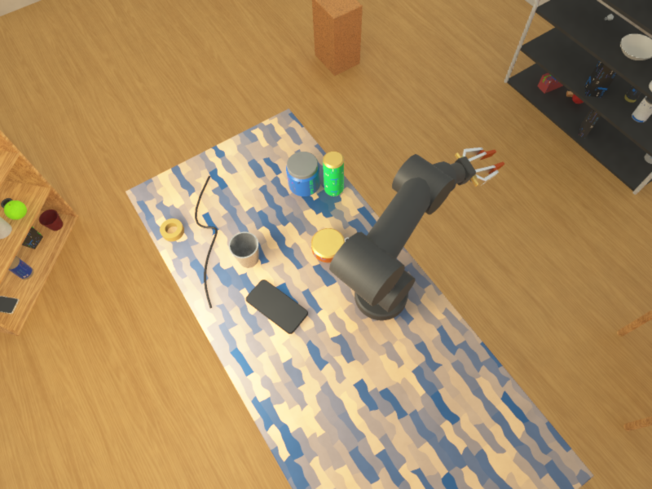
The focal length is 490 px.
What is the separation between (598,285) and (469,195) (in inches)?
27.45

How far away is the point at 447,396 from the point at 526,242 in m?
1.41

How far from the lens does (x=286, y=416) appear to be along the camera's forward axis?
107.9 cm

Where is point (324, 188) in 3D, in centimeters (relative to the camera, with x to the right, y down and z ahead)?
(-0.3, -15.1, 133.5)

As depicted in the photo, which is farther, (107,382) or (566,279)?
(566,279)

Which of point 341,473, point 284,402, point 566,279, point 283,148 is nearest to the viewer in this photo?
point 341,473

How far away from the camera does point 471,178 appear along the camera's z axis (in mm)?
1193

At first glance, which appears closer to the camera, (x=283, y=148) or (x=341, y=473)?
(x=341, y=473)

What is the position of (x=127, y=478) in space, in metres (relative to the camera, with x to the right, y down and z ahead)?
(-0.750, 0.885, 1.867)

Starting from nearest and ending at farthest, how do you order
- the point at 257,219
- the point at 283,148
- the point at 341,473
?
the point at 341,473
the point at 257,219
the point at 283,148

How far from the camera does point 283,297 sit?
120.0 centimetres

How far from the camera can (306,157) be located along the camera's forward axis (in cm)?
128.5

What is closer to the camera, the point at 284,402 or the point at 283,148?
the point at 284,402

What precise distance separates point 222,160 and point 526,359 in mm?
1467

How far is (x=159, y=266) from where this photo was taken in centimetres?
227.6

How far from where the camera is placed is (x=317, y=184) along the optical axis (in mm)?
1319

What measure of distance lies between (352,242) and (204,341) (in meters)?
1.39

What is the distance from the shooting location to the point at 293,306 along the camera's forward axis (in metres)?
1.19

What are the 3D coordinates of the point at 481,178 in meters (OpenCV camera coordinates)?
(0.373, -0.158, 1.187)

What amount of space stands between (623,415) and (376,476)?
4.608 feet

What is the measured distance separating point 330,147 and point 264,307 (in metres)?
1.53

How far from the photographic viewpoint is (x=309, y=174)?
1.26 meters

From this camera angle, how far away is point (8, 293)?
87.40 inches
